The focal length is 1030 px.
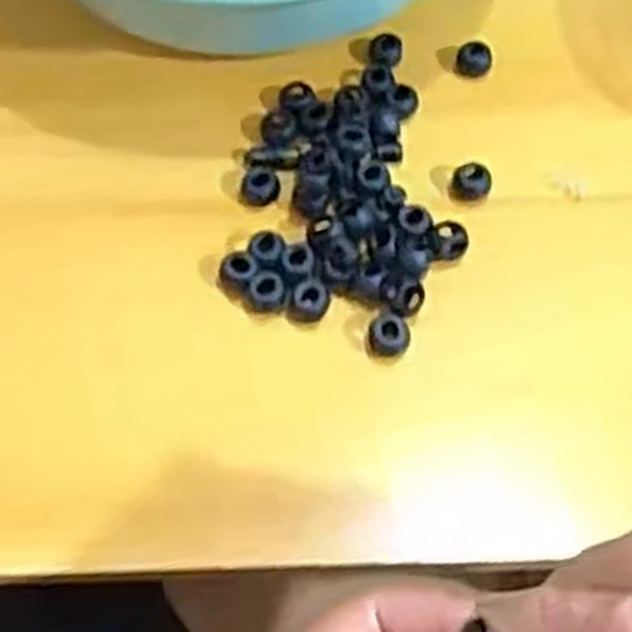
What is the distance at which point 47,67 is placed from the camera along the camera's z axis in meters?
0.496

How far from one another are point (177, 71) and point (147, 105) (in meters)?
0.028

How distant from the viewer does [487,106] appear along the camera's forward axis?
0.492 meters

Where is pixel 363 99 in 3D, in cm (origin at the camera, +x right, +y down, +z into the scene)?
(2.3, -10.3, 48.3)

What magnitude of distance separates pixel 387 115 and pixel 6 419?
216mm

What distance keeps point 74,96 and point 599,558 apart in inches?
13.09

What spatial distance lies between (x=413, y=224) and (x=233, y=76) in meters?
0.126

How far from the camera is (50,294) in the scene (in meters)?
0.444

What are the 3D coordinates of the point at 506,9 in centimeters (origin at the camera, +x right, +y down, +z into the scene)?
(9.8, -15.8, 52.0)

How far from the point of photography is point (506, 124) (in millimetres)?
487

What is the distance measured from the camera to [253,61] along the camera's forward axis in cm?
51.0

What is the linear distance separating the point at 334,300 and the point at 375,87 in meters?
0.113

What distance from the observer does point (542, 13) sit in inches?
20.60

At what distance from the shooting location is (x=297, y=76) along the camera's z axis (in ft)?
1.654

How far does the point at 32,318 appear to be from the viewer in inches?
17.29

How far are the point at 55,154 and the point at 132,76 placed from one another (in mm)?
62

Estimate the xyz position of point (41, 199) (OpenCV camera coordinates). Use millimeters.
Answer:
(-123, -52, 458)

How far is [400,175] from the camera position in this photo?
0.472 metres
